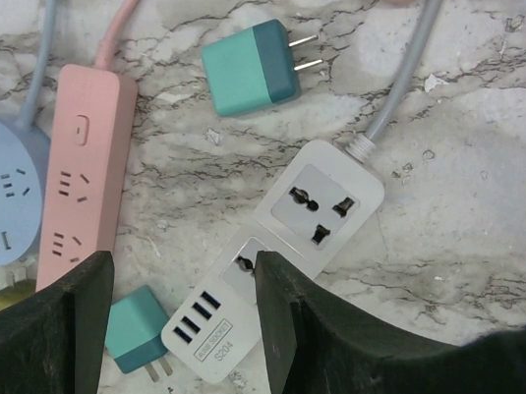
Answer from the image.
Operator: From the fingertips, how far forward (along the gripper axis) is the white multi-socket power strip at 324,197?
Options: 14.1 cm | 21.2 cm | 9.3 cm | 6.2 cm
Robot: 6.2 cm
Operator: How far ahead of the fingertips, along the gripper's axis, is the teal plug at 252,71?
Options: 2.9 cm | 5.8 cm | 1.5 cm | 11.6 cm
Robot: 11.6 cm
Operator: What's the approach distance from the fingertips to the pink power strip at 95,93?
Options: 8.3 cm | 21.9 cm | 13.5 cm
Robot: 13.5 cm
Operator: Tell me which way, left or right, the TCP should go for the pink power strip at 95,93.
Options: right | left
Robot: left
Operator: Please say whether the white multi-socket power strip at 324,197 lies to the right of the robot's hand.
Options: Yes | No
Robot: Yes
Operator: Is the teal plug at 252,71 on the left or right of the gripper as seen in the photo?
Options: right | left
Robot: right
